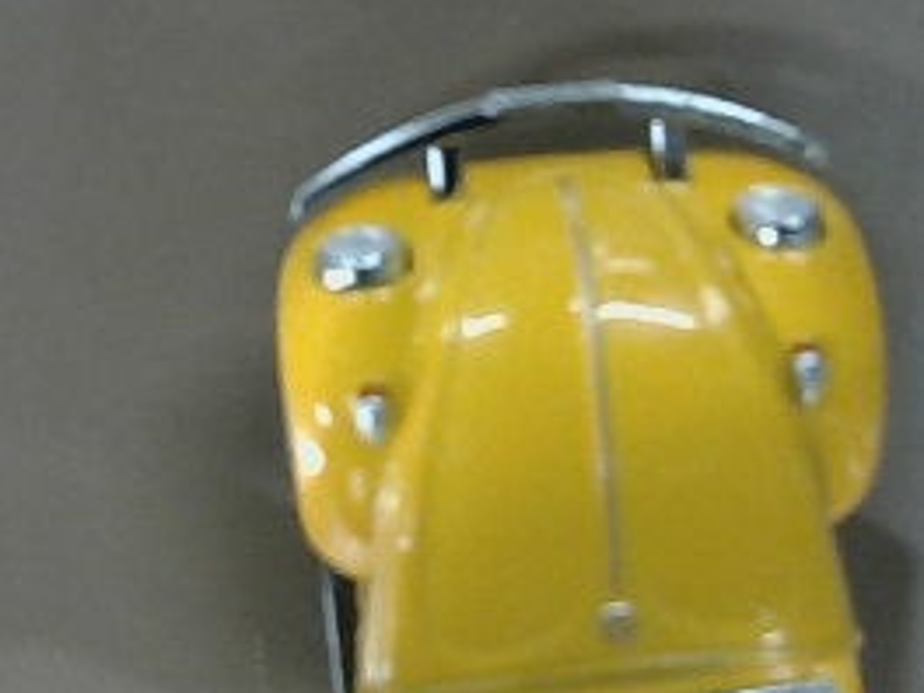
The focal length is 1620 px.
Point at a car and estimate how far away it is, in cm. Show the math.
Location: (586, 358)
Opposite edges: (317, 549), (835, 540)
Span in pixels = sqrt((835 - 317)^2 + (549 - 540)^2) = 518 px
Physical span: about 3.9 cm
Distance from the camera = focal length * physical span / span in pixels = 1620 * 3.9 / 518 = 12.2 cm
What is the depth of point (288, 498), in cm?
14.7
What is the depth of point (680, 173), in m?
0.133
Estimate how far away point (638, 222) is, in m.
0.122
